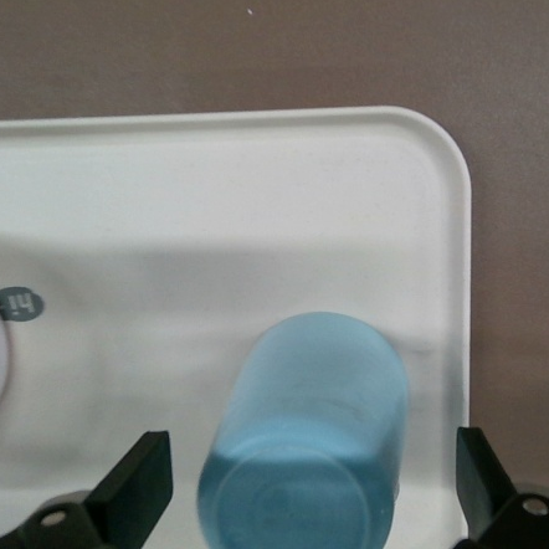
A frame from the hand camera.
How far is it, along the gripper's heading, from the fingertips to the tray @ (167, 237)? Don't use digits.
five centimetres

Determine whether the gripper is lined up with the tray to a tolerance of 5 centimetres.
no

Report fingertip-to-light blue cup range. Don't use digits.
five centimetres

